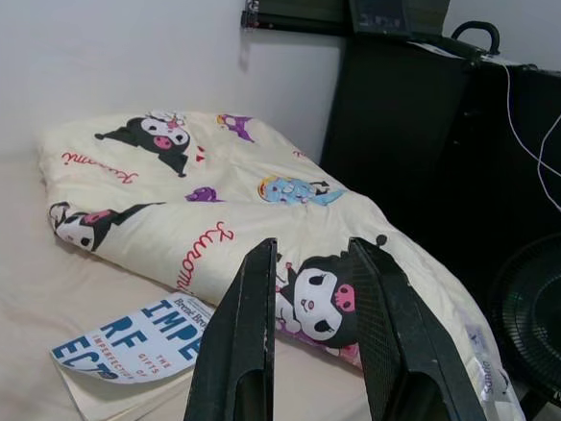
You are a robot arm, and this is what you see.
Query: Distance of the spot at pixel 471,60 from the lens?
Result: approximately 0.941 m
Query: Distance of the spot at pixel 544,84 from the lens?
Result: approximately 0.962 m
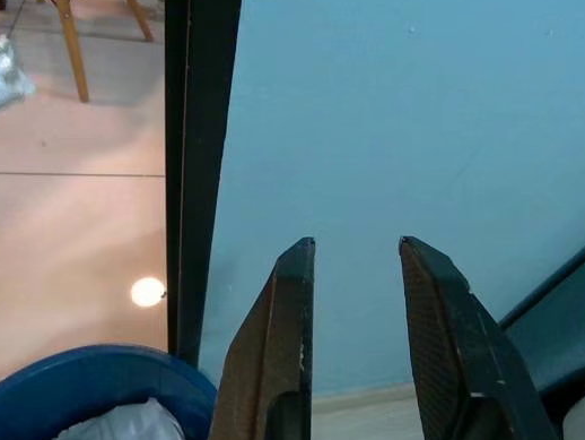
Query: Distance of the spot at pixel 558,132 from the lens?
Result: approximately 0.310 m
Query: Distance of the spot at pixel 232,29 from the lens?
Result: approximately 0.213 m
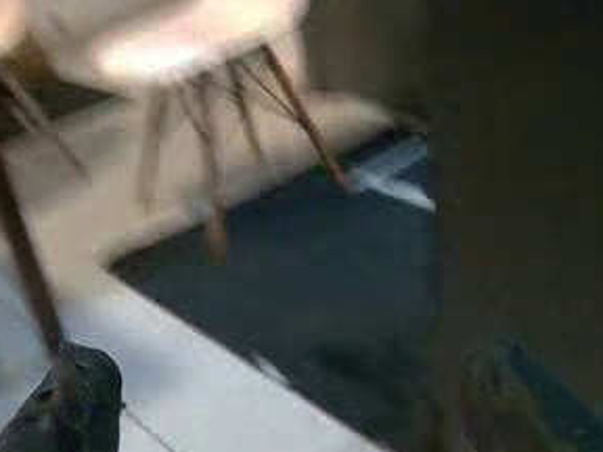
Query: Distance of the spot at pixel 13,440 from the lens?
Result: approximately 0.083 m
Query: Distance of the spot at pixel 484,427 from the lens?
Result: approximately 0.101 m
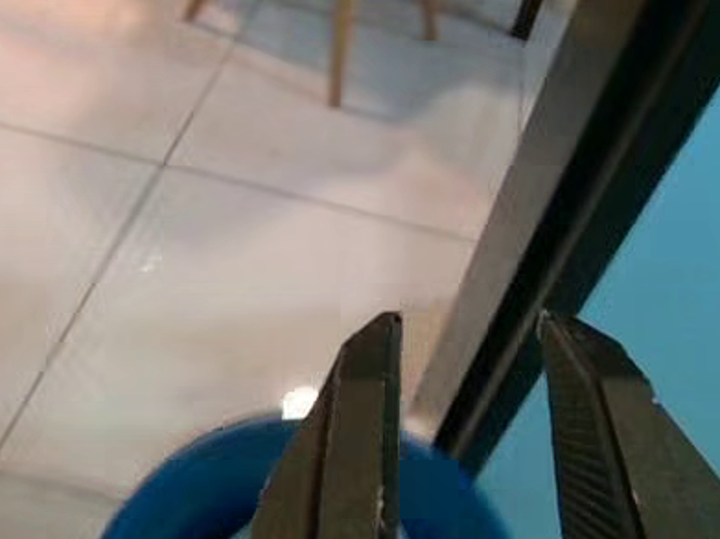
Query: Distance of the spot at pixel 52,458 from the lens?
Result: approximately 0.837 m
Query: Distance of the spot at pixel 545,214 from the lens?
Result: approximately 0.423 m
